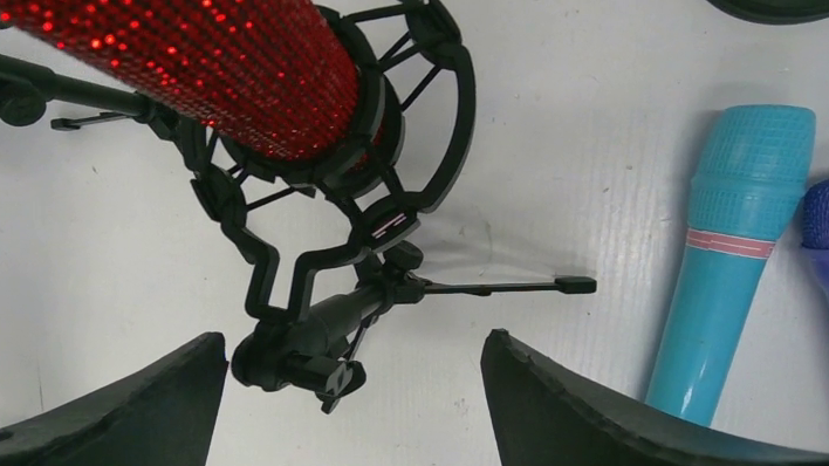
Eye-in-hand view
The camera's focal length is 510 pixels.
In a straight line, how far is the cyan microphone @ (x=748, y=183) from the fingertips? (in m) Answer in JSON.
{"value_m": 0.211}
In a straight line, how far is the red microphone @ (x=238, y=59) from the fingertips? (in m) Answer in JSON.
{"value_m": 0.083}
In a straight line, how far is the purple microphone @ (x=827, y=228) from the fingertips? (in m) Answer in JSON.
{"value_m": 0.238}
